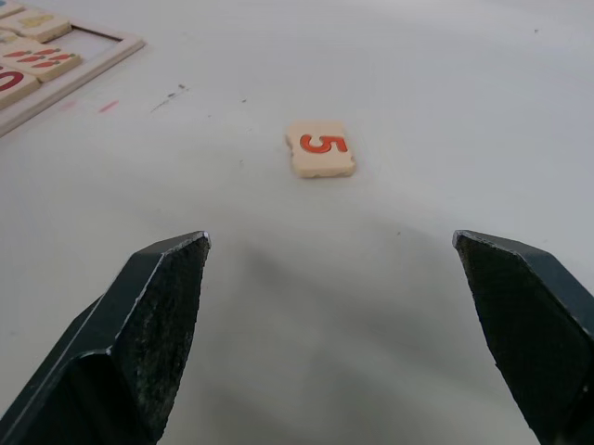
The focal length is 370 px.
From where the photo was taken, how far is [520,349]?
0.072 m

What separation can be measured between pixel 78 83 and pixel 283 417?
0.650 feet

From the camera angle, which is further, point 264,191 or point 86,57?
point 86,57

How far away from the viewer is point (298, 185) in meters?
0.154

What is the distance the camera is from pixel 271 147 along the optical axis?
16.8 cm

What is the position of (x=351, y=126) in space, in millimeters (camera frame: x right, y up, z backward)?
(27, 46, -180)

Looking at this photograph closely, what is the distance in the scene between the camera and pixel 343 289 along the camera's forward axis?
0.123 metres

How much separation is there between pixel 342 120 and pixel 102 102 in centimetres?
12.4

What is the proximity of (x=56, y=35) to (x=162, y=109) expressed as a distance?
0.365 feet

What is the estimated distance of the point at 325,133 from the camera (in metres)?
0.172

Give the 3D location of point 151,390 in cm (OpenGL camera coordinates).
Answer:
(-2.6, -3.1, -6.5)

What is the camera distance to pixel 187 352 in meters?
0.083

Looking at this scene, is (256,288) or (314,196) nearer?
(256,288)

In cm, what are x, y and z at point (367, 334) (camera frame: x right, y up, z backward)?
(2.2, -3.6, -11.3)

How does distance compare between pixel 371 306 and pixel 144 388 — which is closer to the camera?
pixel 144 388

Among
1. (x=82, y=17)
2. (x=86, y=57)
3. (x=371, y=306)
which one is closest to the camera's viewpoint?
(x=371, y=306)

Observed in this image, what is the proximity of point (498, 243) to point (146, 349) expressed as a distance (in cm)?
7.8

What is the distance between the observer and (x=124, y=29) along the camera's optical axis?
0.235m

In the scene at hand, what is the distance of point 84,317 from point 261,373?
0.190 ft

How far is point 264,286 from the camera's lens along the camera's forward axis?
123 mm

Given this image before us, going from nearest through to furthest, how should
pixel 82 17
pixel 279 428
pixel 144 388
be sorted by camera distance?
1. pixel 144 388
2. pixel 279 428
3. pixel 82 17

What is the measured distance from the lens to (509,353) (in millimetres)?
76
